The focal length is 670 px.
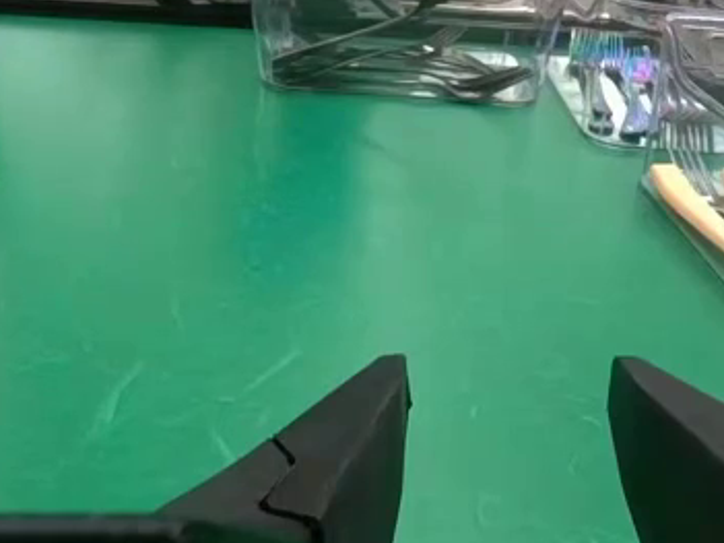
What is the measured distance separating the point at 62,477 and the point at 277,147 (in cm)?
28.1

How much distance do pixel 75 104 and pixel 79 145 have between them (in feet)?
0.237

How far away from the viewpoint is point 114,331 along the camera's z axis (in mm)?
304

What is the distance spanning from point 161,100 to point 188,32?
18.3cm

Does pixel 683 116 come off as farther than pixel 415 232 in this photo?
Yes

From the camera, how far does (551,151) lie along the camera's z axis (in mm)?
489

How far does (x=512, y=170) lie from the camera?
458 mm

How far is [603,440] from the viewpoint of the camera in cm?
25.7

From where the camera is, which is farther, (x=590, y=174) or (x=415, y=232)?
(x=590, y=174)

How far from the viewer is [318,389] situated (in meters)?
0.278

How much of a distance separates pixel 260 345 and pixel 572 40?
20.40 inches

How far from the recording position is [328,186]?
1.392 ft

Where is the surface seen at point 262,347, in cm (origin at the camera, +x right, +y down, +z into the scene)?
(-4.2, 3.3, 29.7)

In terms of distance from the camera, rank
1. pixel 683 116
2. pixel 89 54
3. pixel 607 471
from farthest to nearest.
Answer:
pixel 89 54 > pixel 683 116 > pixel 607 471

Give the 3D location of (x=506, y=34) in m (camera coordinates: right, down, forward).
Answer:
(0.131, -0.214, 0.591)

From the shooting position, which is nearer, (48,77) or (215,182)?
(215,182)

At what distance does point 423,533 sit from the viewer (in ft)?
0.730

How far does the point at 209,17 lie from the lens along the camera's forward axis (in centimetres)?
68.2

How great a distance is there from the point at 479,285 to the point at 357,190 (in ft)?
0.381

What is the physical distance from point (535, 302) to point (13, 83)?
0.437m

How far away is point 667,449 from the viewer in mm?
79

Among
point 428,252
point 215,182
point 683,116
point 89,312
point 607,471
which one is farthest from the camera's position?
point 683,116

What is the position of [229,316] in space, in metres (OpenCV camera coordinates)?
(-0.059, 0.021, 0.314)
